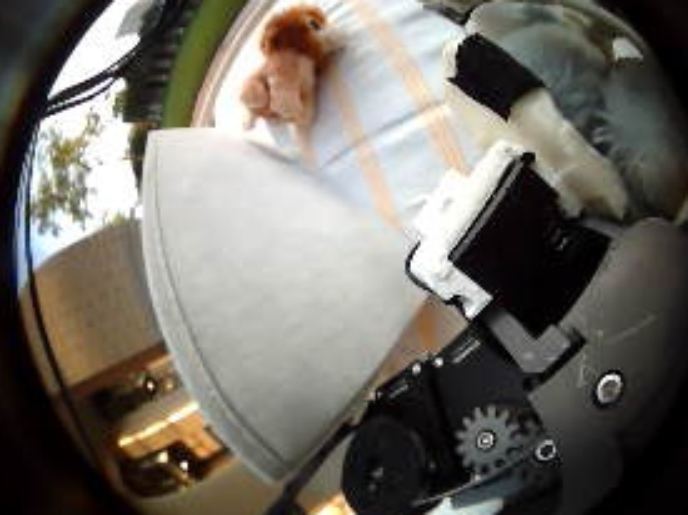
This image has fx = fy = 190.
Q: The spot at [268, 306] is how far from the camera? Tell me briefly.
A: From the lens, the spot at [268, 306] is about 2.8in away.
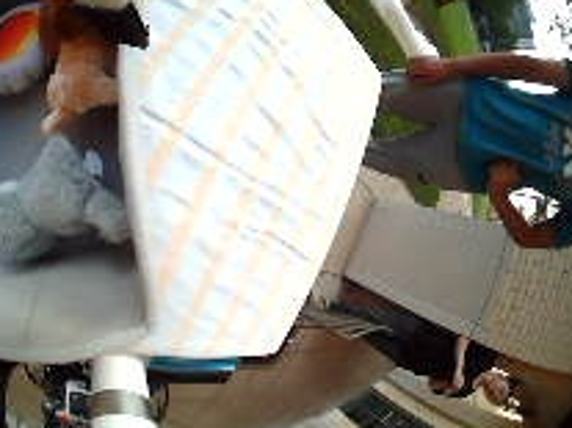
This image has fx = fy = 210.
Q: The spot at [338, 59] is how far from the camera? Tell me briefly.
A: From the lens, the spot at [338, 59] is about 13.5in away.
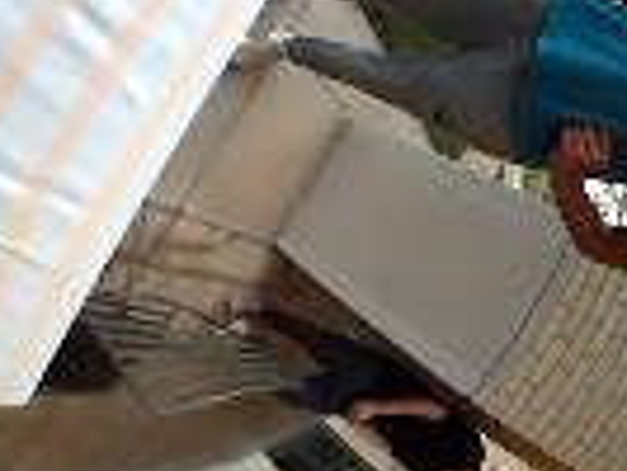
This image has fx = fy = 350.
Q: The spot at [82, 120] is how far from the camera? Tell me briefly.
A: From the lens, the spot at [82, 120] is about 8.8in away.
